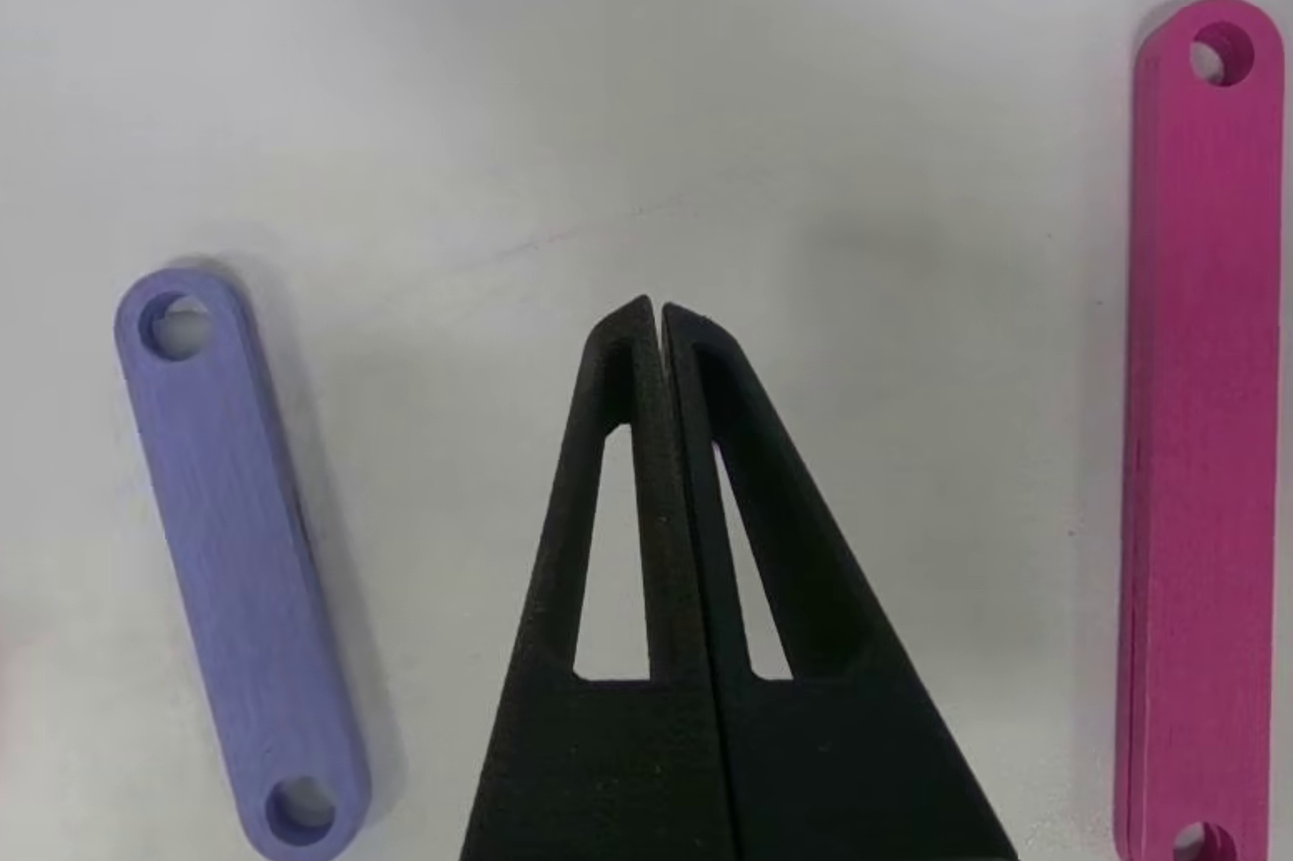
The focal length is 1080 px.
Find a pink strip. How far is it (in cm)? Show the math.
Location: (1202, 370)
Opposite edges: (1126, 453), (1274, 456)
Apparent size = √((1274 - 1126)² + (456 - 453)²) = 148 px
Actual size ≈ 2.0 cm
Depth = focal length × actual size / apparent size = 1080 × 2.0 / 148 = 14.6 cm
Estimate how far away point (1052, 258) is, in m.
0.159
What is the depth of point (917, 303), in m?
0.159
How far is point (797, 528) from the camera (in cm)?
9.8
